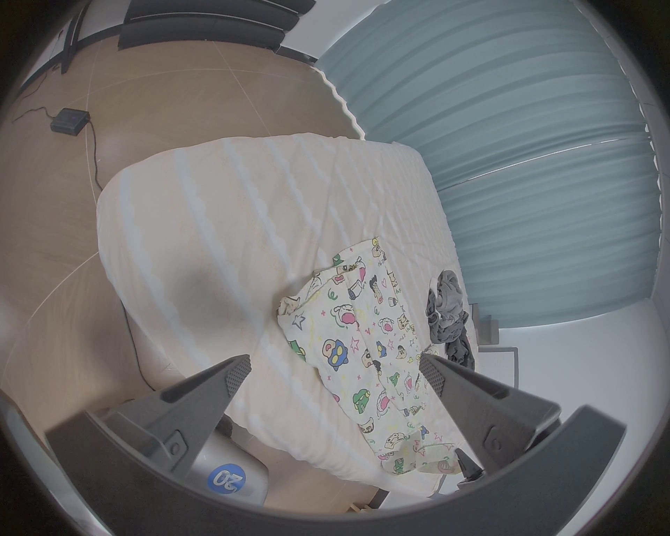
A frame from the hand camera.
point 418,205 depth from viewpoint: 0.725 meters
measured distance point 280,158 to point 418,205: 0.651 meters
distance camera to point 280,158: 0.271 meters
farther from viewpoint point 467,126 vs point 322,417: point 467,126
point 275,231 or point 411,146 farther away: point 411,146
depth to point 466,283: 1.598 meters
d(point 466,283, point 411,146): 1.405 meters
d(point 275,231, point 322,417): 0.292 meters
